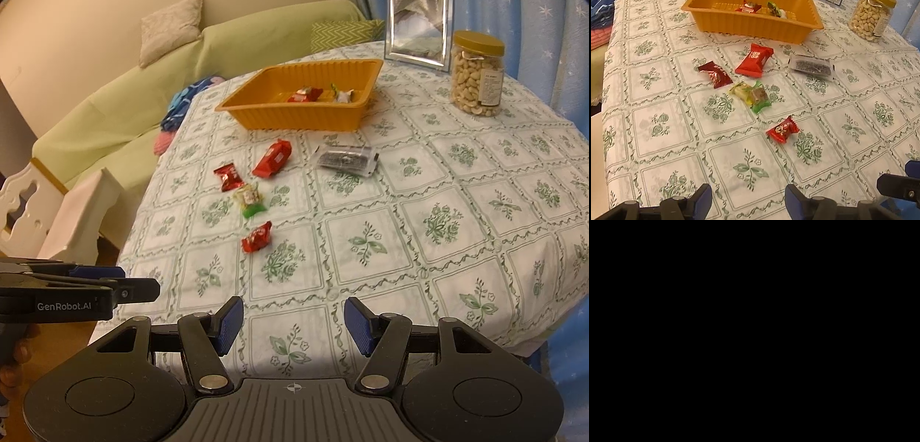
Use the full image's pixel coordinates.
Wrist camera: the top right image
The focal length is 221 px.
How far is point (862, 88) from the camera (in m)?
0.371
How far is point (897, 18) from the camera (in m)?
0.581
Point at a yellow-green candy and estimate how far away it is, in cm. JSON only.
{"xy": [750, 94], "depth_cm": 30.5}
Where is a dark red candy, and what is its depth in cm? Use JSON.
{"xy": [715, 74], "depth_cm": 32.4}
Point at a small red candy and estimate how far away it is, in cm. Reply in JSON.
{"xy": [783, 130], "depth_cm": 27.8}
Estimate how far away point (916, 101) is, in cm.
36.9
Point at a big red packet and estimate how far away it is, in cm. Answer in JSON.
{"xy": [754, 60], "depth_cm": 33.9}
